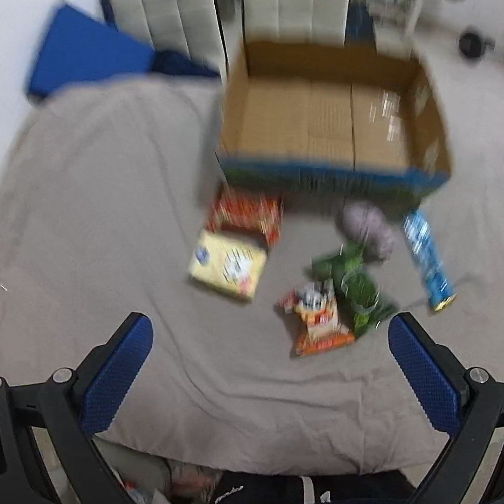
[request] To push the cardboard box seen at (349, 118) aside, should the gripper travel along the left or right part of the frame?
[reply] right
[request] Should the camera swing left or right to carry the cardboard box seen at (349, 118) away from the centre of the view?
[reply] left
